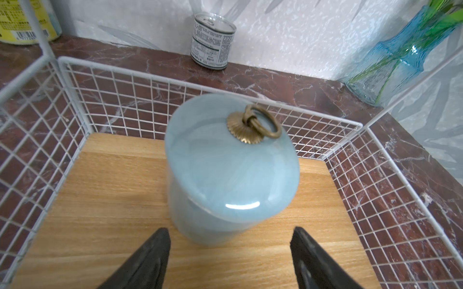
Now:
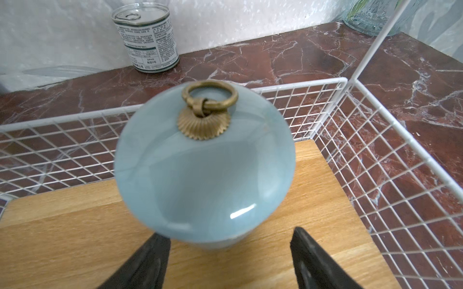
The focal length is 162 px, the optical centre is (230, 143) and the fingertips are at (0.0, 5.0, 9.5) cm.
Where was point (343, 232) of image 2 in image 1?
[341, 229]
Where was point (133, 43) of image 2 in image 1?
[204, 40]
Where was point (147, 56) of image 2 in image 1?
[209, 54]
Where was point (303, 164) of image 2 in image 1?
[317, 176]
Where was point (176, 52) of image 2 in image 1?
[227, 59]
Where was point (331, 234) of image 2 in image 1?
[333, 228]
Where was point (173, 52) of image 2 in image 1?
[226, 58]
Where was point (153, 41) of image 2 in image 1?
[219, 45]
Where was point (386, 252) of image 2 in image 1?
[368, 248]
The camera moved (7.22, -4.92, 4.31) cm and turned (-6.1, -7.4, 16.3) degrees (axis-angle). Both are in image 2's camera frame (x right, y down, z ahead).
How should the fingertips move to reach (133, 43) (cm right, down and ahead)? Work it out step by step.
In image 1: (204, 40)
Lens distortion: small
Without the rotation = (204, 40) rotated by (6.1, 7.4, -16.3) degrees = (192, 27)
Disparity in x = 192 - 133 = 59 px
Pixels from centre = 192 - 230 = -38 px
Depth = (focal length * move right - pixels from centre * move ahead) / disparity = (162 * 7.22 - (-38) * 4.31) / 59 = (1169.64 - (-163.78)) / 59 = 1333.42 / 59 = 22.6 cm
Right of the camera ≈ -13.5 cm
Down from the camera ≈ -13.2 cm
From the fingertips = (right, down, depth) - fingertips = (-13.5, -13.2, 22.6) - (0.0, 5.0, 9.5) = (-13.5, -18.2, 13.1) cm
Between the fingers? no
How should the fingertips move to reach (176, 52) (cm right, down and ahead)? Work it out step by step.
In image 1: (227, 59)
Lens distortion: small
Without the rotation = (227, 59) rotated by (6.1, 7.4, -16.3) degrees = (221, 38)
Disparity in x = 221 - 176 = 45 px
Pixels from centre = 221 - 230 = -9 px
Depth = (focal length * move right - pixels from centre * move ahead) / disparity = (162 * 7.22 - (-9) * 4.31) / 45 = (1169.64 - (-38.79)) / 45 = 1208.43 / 45 = 26.9 cm
Right of the camera ≈ -8.9 cm
Down from the camera ≈ -14.2 cm
From the fingertips = (right, down, depth) - fingertips = (-8.9, -14.2, 26.9) - (0.0, 5.0, 9.5) = (-8.9, -19.2, 17.4) cm
Between the fingers? no
